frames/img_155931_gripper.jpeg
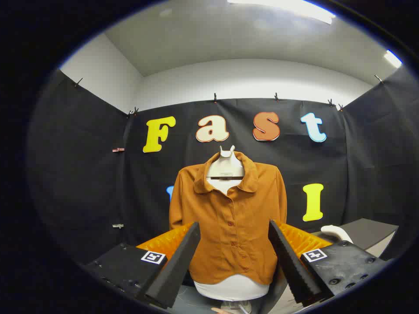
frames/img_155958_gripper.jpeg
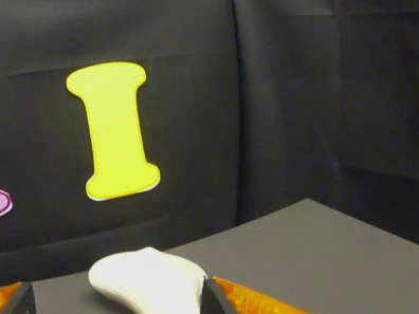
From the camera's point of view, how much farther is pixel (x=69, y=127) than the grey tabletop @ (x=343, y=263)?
The depth of pixel (x=69, y=127) minus the depth of the grey tabletop @ (x=343, y=263) comes out to 34.0 centimeters.
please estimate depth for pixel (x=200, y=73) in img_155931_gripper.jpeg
Pixel (x=200, y=73) in img_155931_gripper.jpeg sits 135.6 centimeters from the camera.
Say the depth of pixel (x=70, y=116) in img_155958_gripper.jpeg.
Pixel (x=70, y=116) in img_155958_gripper.jpeg appears at a camera distance of 66.0 centimeters.
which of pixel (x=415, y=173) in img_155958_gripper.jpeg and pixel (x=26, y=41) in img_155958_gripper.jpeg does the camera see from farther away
Of pixel (x=415, y=173) in img_155958_gripper.jpeg and pixel (x=26, y=41) in img_155958_gripper.jpeg, the more remote from the camera is pixel (x=415, y=173) in img_155958_gripper.jpeg.
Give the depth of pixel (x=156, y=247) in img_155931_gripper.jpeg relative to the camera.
From where the picture was taken, pixel (x=156, y=247) in img_155931_gripper.jpeg is about 8.7 centimeters away.
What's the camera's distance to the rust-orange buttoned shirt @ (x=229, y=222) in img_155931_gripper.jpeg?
The camera is separated from the rust-orange buttoned shirt @ (x=229, y=222) in img_155931_gripper.jpeg by 42.8 centimeters.
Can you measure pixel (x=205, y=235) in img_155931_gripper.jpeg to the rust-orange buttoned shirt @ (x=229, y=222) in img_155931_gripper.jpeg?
Going straight from pixel (x=205, y=235) in img_155931_gripper.jpeg to the rust-orange buttoned shirt @ (x=229, y=222) in img_155931_gripper.jpeg covers 10.1 centimeters.
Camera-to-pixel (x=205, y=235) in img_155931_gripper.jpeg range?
From where the picture was taken, pixel (x=205, y=235) in img_155931_gripper.jpeg is about 42.9 centimeters away.
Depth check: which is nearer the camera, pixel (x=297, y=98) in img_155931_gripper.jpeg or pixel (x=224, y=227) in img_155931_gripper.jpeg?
Weighing pixel (x=297, y=98) in img_155931_gripper.jpeg against pixel (x=224, y=227) in img_155931_gripper.jpeg for camera distance, the nearer is pixel (x=224, y=227) in img_155931_gripper.jpeg.
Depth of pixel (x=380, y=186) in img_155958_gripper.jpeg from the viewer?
In camera coordinates, pixel (x=380, y=186) in img_155958_gripper.jpeg has a depth of 73.1 centimeters.
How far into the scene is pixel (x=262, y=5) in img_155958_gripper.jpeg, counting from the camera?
Measured from the camera, pixel (x=262, y=5) in img_155958_gripper.jpeg is 81.6 centimeters away.
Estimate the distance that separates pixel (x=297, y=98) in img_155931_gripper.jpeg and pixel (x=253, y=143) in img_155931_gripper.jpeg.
The actual distance between pixel (x=297, y=98) in img_155931_gripper.jpeg and pixel (x=253, y=143) in img_155931_gripper.jpeg is close to 73.5 centimeters.
